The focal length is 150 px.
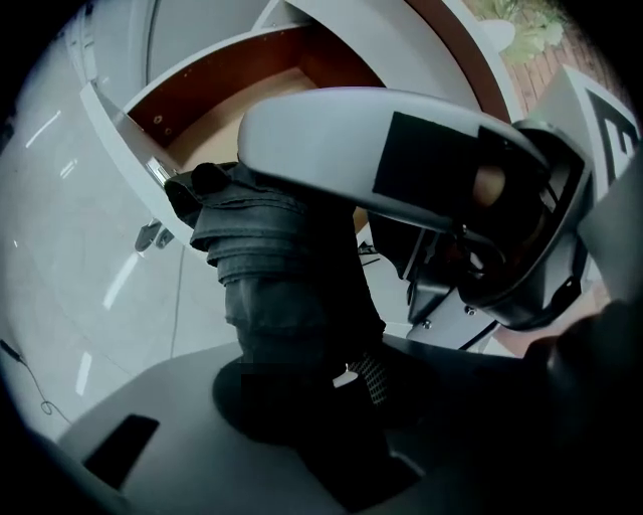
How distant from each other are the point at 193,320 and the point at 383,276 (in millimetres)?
876

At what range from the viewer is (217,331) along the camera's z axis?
481 millimetres

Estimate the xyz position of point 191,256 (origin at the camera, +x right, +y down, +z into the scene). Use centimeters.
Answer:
(-47.8, 0.4, 45.5)

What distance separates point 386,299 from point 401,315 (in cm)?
11.2

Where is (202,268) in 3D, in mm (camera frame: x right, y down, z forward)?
(-443, 45, 477)

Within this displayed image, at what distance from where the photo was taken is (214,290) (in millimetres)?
497

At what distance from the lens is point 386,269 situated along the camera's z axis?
78.8 centimetres

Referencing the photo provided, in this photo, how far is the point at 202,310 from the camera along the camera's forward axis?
46.0 centimetres

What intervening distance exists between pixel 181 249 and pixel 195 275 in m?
0.105

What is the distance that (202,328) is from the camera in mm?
449

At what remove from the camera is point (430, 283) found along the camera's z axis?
8.6 cm

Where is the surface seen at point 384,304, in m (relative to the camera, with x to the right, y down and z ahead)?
(0.293, 0.230, 0.675)

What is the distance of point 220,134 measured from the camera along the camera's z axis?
0.158m

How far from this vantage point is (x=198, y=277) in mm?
465

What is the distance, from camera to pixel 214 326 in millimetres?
477

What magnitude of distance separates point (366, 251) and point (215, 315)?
87.0cm
